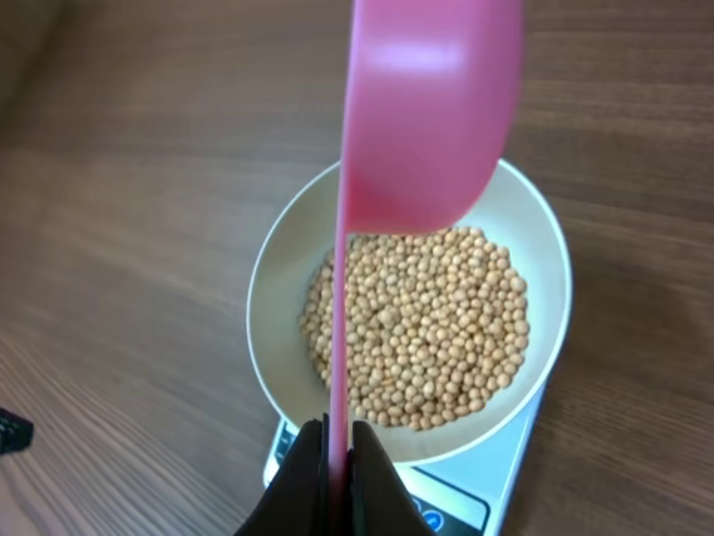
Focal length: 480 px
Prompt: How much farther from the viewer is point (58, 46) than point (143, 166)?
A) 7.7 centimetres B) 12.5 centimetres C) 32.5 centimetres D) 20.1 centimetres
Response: D

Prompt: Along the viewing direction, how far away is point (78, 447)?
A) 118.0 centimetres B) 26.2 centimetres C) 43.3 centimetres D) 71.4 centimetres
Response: C

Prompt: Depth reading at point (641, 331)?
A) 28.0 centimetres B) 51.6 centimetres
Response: A

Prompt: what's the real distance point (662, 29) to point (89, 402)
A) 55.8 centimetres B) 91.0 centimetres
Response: A

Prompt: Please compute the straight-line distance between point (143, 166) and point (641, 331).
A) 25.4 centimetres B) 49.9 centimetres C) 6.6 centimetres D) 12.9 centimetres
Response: B

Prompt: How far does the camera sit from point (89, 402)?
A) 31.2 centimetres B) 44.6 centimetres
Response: B

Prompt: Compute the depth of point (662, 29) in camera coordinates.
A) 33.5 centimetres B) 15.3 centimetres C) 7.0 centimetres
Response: A

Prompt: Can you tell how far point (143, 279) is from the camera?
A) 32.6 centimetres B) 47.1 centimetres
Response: B

